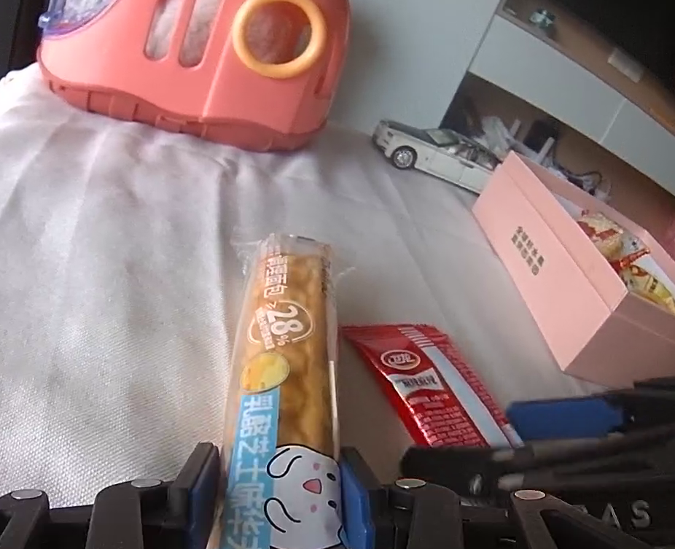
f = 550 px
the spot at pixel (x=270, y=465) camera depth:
128 mm
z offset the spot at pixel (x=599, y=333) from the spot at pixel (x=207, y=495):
188 mm
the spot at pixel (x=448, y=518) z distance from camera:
87 mm
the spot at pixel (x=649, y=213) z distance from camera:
2238 mm
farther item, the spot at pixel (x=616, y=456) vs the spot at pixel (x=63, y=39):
the spot at pixel (x=63, y=39)
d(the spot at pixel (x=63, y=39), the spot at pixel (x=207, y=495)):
312 mm
